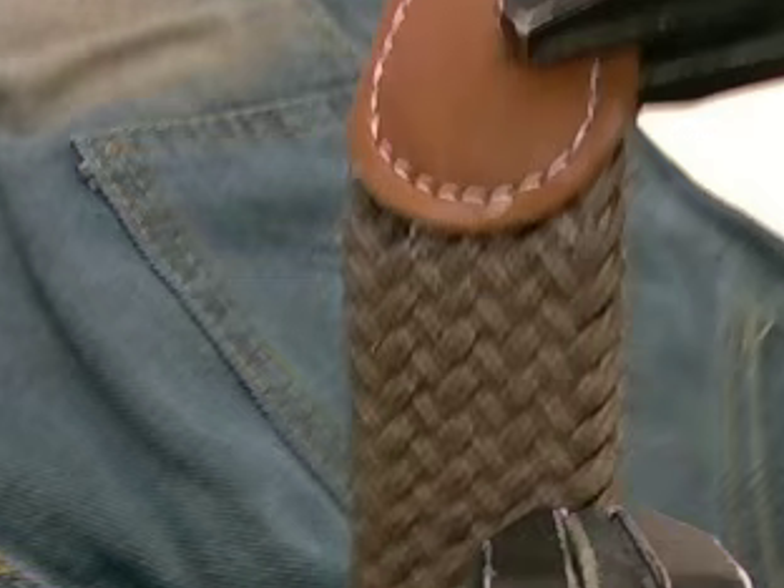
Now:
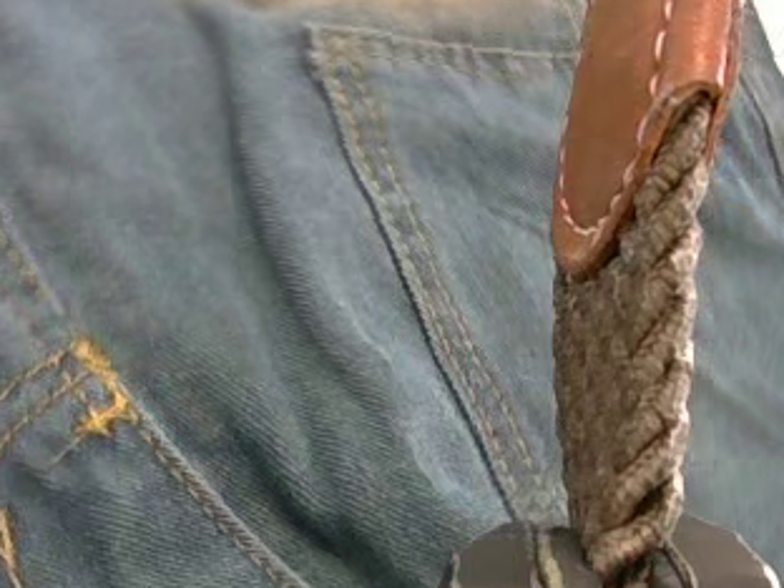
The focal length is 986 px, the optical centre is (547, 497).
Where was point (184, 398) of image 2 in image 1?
[47, 539]
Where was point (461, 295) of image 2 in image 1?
[293, 355]
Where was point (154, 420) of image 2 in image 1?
[26, 568]
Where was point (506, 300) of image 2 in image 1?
[338, 347]
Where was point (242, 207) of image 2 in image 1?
[57, 337]
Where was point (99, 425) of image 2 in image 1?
out of view
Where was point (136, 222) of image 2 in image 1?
out of view
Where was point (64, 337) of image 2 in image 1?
out of view
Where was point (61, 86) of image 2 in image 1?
out of view
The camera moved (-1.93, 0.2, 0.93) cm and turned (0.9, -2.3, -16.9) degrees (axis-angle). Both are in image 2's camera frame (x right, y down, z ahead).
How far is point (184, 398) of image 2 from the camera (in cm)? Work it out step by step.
In image 1: (47, 539)
Lens distortion: small
Without the rotation = (47, 539) rotated by (-0.9, 2.3, 16.9) degrees = (102, 415)
Disparity in x = 102 − 184 = -82 px
Pixels from centre = 102 − 547 = -445 px
Depth = (focal length × move right − pixels from centre × move ahead) ÷ disparity = (986 × (-1.93) − (-445) × 0.93) ÷ (-82) = (-1902.98 − (-413.85)) ÷ (-82) = -1489.13 ÷ (-82) = 18.2 cm
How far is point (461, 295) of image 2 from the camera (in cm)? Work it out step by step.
In image 1: (293, 355)
Lens distortion: small
Without the rotation = (293, 355) rotated by (-0.9, 2.3, 16.9) degrees = (384, 311)
Disparity in x = 384 − 461 = -77 px
Pixels from centre = 384 − 547 = -163 px
Depth = (focal length × move right − pixels from centre × move ahead) ÷ disparity = (986 × (-1.93) − (-163) × 0.93) ÷ (-77) = (-1902.98 − (-151.59)) ÷ (-77) = -1751.39 ÷ (-77) = 22.7 cm
